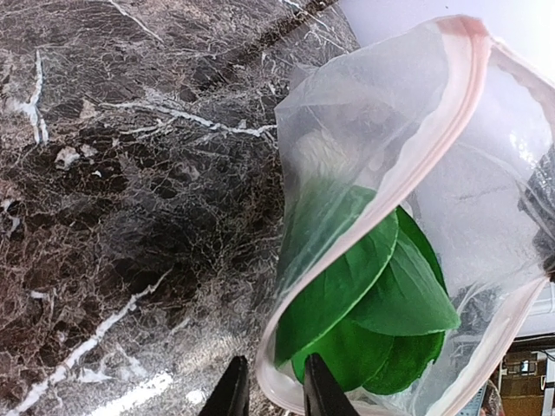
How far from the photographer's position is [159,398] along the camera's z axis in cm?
15.5

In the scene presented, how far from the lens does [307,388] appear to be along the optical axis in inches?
3.26

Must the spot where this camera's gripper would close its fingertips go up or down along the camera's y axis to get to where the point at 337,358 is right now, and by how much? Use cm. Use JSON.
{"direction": "down", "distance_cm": 1.9}

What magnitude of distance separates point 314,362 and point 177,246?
13.6cm

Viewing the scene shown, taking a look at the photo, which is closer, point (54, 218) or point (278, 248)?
point (54, 218)

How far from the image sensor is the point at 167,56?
216 mm

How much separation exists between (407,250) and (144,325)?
15.8 cm

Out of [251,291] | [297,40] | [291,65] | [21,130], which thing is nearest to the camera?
[21,130]

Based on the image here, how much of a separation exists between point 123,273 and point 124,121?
3.97 inches

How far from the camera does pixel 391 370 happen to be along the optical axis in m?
0.134

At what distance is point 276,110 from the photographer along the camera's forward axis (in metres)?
0.298

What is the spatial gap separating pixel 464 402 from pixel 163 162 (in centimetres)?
23.1

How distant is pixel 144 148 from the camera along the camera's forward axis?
0.189 metres

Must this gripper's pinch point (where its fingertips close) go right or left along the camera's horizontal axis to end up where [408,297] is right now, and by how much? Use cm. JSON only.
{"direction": "right", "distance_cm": 5.8}

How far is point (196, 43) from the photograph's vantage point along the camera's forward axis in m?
0.241

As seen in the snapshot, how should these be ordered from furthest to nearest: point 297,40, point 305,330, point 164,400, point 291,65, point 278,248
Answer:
point 297,40 > point 291,65 > point 278,248 > point 164,400 > point 305,330

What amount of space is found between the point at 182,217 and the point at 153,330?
0.260 feet

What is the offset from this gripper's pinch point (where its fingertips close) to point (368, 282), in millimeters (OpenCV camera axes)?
(36, -25, 18)

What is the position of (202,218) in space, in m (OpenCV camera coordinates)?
(-0.049, 0.007, 0.212)

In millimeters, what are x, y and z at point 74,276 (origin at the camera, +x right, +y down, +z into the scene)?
(-111, 38, 140)

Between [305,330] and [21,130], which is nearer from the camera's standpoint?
[305,330]

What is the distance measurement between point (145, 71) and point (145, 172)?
84 millimetres

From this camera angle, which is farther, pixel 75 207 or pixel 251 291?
pixel 251 291

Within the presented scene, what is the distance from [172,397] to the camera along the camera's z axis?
161 millimetres

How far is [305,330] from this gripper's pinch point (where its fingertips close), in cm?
1.7

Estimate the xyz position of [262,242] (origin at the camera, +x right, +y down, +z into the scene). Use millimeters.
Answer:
(-6, 28, 248)

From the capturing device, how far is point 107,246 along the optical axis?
0.158 meters
